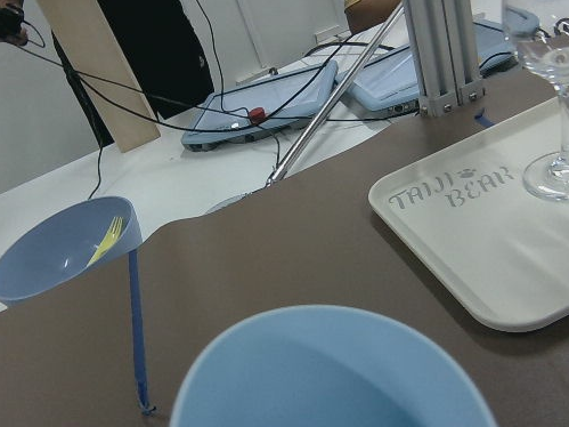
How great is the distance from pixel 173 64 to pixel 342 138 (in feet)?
2.35

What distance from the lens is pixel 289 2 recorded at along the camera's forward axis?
7.597 ft

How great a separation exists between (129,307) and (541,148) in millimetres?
407

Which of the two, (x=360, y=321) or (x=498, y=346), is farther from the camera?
(x=498, y=346)

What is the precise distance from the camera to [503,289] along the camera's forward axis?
369mm

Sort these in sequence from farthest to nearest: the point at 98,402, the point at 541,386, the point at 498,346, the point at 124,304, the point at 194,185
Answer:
the point at 194,185 → the point at 124,304 → the point at 98,402 → the point at 498,346 → the point at 541,386

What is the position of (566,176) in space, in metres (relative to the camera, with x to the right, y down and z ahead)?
(0.230, -0.030, 0.433)

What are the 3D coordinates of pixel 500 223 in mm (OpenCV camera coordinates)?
(171, 8, 423)

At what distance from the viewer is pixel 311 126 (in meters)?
0.83

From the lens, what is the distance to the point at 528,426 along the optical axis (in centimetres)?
29.3

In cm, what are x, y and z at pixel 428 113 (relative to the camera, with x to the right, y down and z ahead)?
(16.0, -11.1, 58.9)

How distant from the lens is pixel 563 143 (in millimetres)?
425

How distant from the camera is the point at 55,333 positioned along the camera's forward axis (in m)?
0.51

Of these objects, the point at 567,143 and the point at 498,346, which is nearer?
the point at 498,346

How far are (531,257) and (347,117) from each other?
0.55m

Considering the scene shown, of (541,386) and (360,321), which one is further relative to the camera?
(541,386)

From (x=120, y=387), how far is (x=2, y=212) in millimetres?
816

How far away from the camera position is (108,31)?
1.02 metres

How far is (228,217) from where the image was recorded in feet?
1.87

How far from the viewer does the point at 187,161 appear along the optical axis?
97.6cm

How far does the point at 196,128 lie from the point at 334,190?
1.746 ft

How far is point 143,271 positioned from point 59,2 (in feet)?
2.22

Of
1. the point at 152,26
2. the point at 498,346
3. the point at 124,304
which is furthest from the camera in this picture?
the point at 152,26
